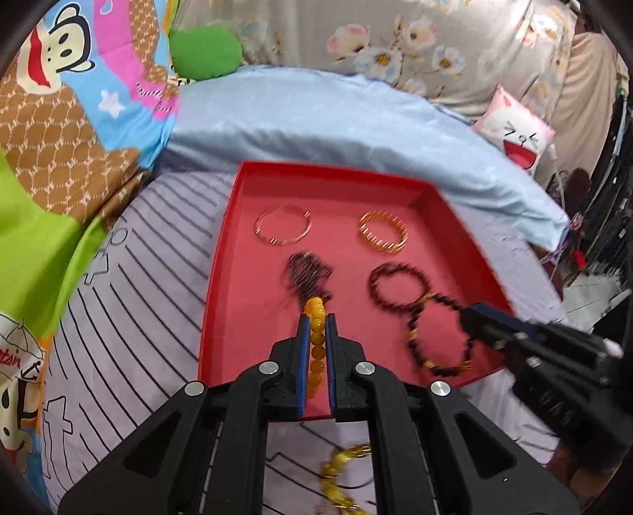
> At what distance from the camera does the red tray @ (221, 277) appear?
Somewhere near 16.4 cm.
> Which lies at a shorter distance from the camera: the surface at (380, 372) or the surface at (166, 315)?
The surface at (380, 372) sits closer.
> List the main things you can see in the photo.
Tray, bracelets, dark chain, bedding, pillows, black gripper
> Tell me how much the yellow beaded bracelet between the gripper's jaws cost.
Can't tell; no price is visible.
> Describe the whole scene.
A black gripper with blue-edged jaws reaches over a red tray holding several bracelets and a bunched dark chain. The tray rests on a striped sheet, with another yellow bracelet lying outside it near the bottom. Colorful cartoon-print fabric is on the left, and pale blue and floral bedding and a small pink cushion with a cat face are behind.
